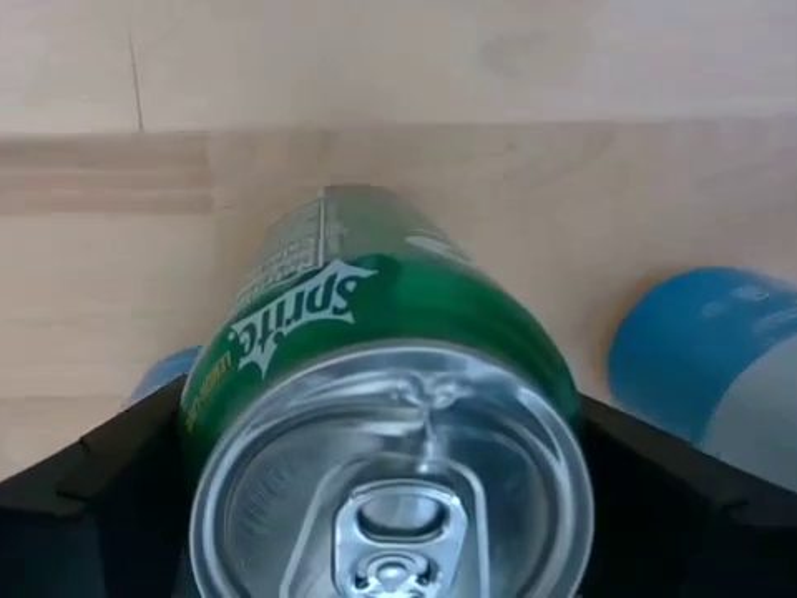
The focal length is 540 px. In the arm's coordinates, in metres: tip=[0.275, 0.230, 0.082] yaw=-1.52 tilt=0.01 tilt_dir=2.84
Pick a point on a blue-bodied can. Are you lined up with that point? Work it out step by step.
Blue-bodied can: at (728, 354)
Where the gripper would land: (371, 392)
Gap right in the picture ~ 0.100 m
Gap up in the picture ~ -0.008 m (as if seen from straight overhead; perspective puts the point's pixel above the landing spot)
Picture right, in the arm's axes = (cos(yaw), sin(yaw)) = (cos(-1.52), sin(-1.52)) = (0.051, -0.999)
Picture up, in the arm's axes = (-sin(yaw), cos(yaw)) = (0.999, 0.051)
Move = gap right * picture right + gap up * picture up = 0.100 * (0.051, -0.999) + (-0.008) * (0.999, 0.051) = (-0.003, -0.100) m
Target = tip + move = (0.275, 0.230) + (-0.003, -0.100) = (0.272, 0.130) m
Distance to move = sqrt((-0.003)**2 + (-0.100)**2) = 0.100 m
Lined up (within 0.02 m)? 0.100 >= 0.02, so no
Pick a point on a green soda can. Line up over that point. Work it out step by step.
Green soda can: at (381, 399)
Where the gripper would land: (371, 392)
Gap right in the picture ~ -0.002 m
Gap up in the picture ~ 0.019 m
Picture right, in the arm's axes = (cos(yaw), sin(yaw)) = (cos(-1.52), sin(-1.52)) = (0.051, -0.999)
Picture up, in the arm's axes = (-sin(yaw), cos(yaw)) = (0.999, 0.051)
Move = gap right * picture right + gap up * picture up = -0.002 * (0.051, -0.999) + 0.019 * (0.999, 0.051) = (0.019, 0.003) m
Target = tip + move = (0.275, 0.230) + (0.019, 0.003) = (0.294, 0.233) m
Distance to move = sqrt(0.019**2 + 0.003**2) = 0.019 m
Lined up before the move (within 0.02 m)? 0.019 < 0.02, so yes
